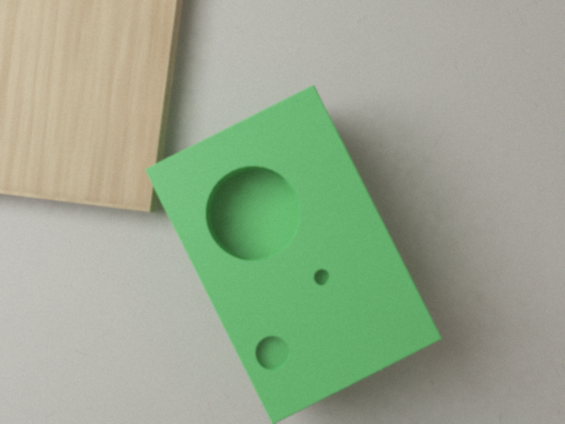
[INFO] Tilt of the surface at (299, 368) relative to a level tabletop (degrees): 0
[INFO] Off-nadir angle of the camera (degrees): 1
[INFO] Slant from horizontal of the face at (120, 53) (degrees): 0
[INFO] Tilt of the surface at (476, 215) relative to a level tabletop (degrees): 0
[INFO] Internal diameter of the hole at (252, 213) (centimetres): 4
